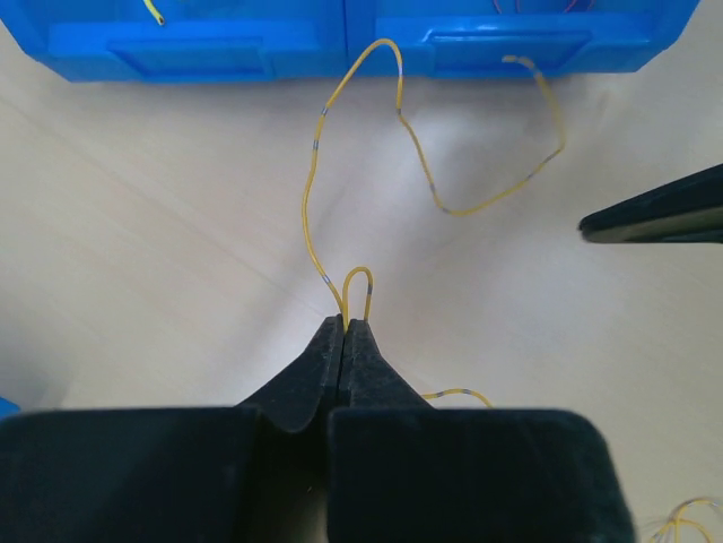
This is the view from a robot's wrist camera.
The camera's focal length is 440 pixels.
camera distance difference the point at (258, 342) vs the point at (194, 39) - 0.055 m
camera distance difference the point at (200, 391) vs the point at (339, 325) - 0.126 m
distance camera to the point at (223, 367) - 0.260 m
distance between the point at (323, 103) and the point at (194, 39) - 0.078 m
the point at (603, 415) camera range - 0.256 m
